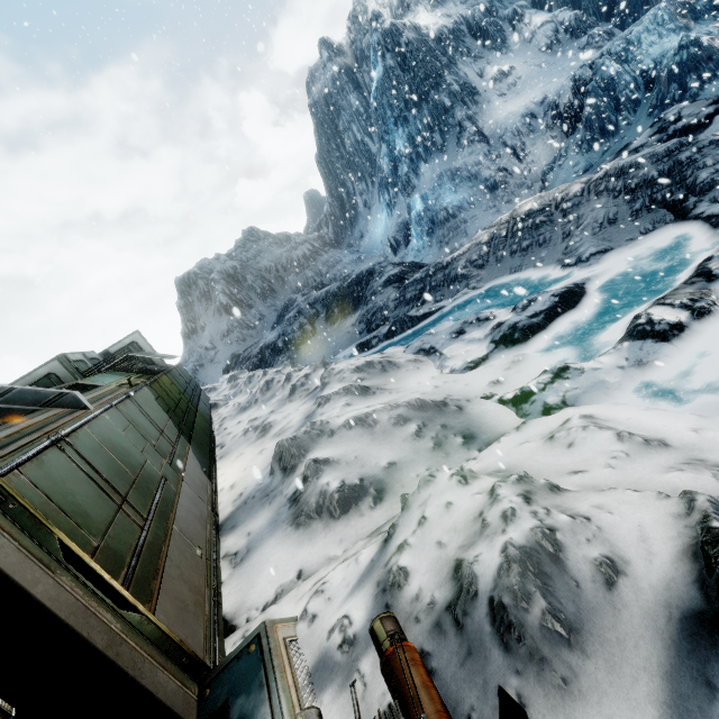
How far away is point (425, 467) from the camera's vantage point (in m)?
5.45

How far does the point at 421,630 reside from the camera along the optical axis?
2.81 m

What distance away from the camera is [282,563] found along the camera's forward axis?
189 inches

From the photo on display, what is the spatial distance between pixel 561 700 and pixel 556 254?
11.6 metres

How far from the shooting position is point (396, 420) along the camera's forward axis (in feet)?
21.2

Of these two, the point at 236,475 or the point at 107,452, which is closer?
the point at 107,452

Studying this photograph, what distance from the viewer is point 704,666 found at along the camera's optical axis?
1.96 metres

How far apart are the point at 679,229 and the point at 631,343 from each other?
507 centimetres

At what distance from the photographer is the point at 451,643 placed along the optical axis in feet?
8.57

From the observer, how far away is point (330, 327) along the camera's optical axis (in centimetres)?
2033

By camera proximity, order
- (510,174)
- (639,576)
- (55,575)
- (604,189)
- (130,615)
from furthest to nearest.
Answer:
1. (510,174)
2. (604,189)
3. (130,615)
4. (55,575)
5. (639,576)

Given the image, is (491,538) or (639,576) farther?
(491,538)

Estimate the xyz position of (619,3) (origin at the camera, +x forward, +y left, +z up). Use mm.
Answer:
(27781, -20098, 27477)

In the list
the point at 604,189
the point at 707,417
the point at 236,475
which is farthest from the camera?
the point at 604,189

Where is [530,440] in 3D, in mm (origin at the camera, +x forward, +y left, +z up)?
(4871, -2321, -1104)

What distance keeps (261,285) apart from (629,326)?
34500 millimetres

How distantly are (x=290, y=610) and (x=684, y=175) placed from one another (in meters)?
12.6

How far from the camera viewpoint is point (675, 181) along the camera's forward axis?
29.9 feet

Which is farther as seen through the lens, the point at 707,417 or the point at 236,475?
the point at 236,475

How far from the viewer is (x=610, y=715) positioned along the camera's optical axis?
2002mm

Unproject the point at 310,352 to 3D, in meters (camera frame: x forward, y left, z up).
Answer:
(19.30, 2.62, 0.39)

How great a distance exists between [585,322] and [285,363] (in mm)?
13552

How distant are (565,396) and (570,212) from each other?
29.6ft
